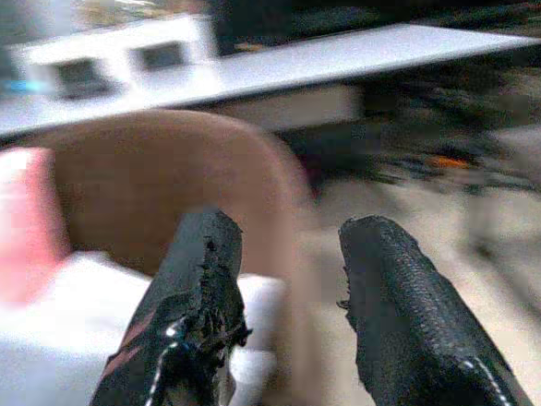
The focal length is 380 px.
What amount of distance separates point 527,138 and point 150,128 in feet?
3.171

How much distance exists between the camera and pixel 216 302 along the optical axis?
0.226 feet

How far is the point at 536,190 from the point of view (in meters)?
0.930

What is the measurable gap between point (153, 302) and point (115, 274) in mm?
545

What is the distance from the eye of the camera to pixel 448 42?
3.082ft

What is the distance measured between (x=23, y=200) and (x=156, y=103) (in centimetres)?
36.2

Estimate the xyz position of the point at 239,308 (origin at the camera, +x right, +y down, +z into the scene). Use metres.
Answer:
(-0.007, 0.023, 0.081)

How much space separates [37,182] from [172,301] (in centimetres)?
84.8

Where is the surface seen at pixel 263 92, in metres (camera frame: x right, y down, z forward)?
(-0.017, -0.260, 0.877)

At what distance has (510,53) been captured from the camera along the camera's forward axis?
867 millimetres

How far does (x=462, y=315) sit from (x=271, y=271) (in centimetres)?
41.8

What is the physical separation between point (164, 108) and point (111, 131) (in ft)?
0.485

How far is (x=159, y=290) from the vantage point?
65mm

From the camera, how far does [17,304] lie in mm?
667

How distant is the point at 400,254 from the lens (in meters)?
0.076

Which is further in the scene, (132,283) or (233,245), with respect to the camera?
(132,283)

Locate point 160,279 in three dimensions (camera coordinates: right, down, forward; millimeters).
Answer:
(-20, 14, 68)

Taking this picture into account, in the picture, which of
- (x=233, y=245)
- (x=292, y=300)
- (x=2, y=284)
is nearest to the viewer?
(x=233, y=245)

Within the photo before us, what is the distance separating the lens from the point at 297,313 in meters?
0.466

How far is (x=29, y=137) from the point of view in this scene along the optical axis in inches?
33.82

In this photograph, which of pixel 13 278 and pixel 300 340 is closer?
pixel 300 340

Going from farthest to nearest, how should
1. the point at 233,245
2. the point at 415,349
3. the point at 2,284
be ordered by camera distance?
the point at 2,284 > the point at 233,245 > the point at 415,349

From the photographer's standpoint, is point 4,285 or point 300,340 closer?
point 300,340
